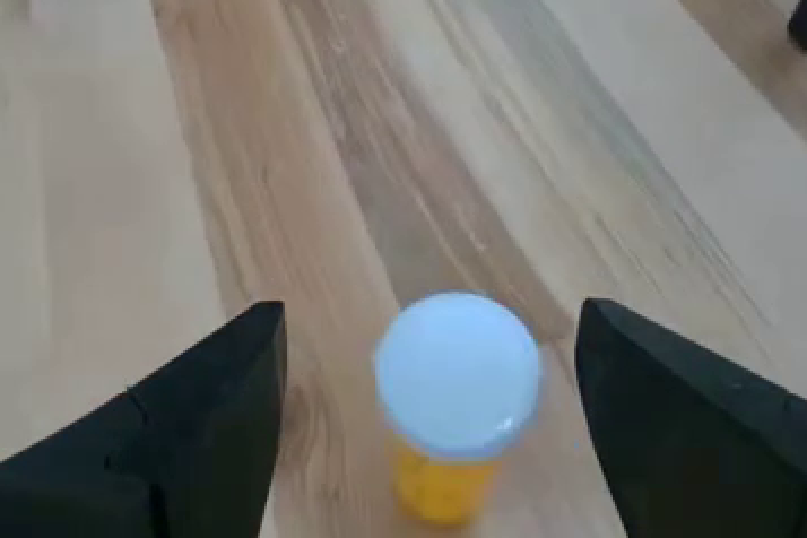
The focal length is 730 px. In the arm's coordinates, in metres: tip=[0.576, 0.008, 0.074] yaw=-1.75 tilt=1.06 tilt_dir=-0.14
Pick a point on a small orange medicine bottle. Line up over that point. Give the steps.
Small orange medicine bottle: pixel (457, 396)
Where the gripper would land: (435, 357)
Gap right in the image ≈ 0.003 m
Gap up in the image ≈ -0.006 m
Image right, in the arm's axes = (cos(yaw), sin(yaw)) = (cos(-1.75), sin(-1.75)) = (-0.178, -0.984)
Image up, in the arm's axes = (-sin(yaw), cos(yaw)) = (0.984, -0.178)
Move = gap right · image right + gap up · image up = 0.003 · (-0.178, -0.984) + (-0.006) · (0.984, -0.178) = (-0.006, -0.002) m
Target = tip + move = (0.576, 0.008) + (-0.006, -0.002) = (0.570, 0.006) m
Length of the move = √((-0.006)² + (-0.002)²) = 0.006 m
Lined up to begin with (within 0.02 m)? 0.006 < 0.02, so yes
